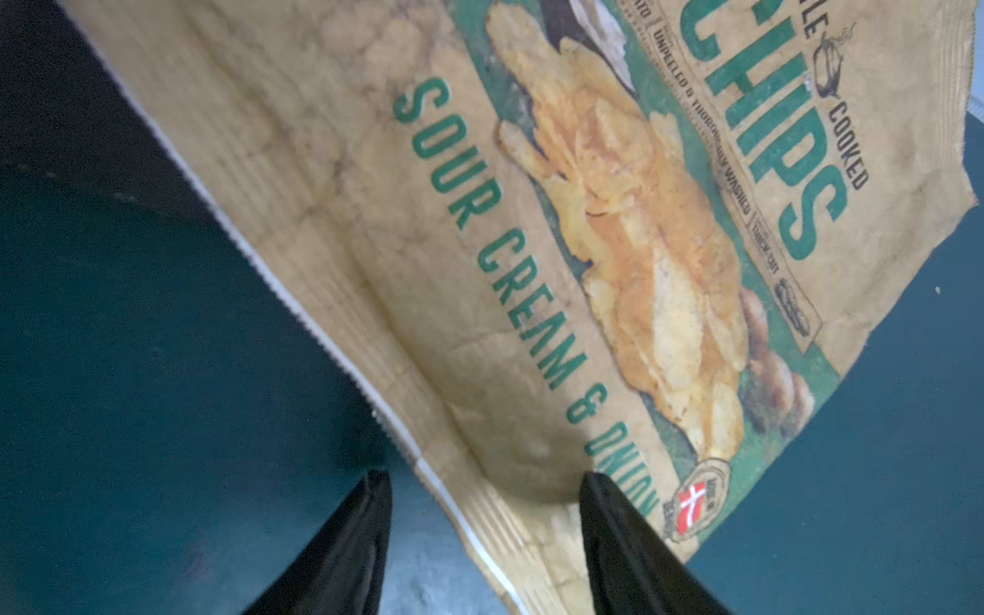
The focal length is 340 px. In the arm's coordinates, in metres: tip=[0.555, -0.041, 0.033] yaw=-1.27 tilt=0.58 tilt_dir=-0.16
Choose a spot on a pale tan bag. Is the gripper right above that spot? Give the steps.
Pale tan bag: at (596, 219)
Spot straight below the gripper: (487, 493)
Error right in the picture ≈ 0.026 m
Error up in the picture ≈ 0.070 m
Picture right, in the arm's axes = (cos(yaw), sin(yaw)) = (cos(-1.27), sin(-1.27)) = (0.296, -0.955)
Picture up, in the arm's axes = (-sin(yaw), cos(yaw)) = (0.955, 0.296)
Move = error right * picture right + error up * picture up = 0.026 * (0.296, -0.955) + 0.070 * (0.955, 0.296) = (0.075, -0.004) m
New position = tip + move = (0.555, -0.041) + (0.075, -0.004) = (0.630, -0.045) m
Length of the move = sqrt(0.075^2 + (-0.004)^2) = 0.075 m
Lined up (within 0.02 m)? 0.075 >= 0.02, so no
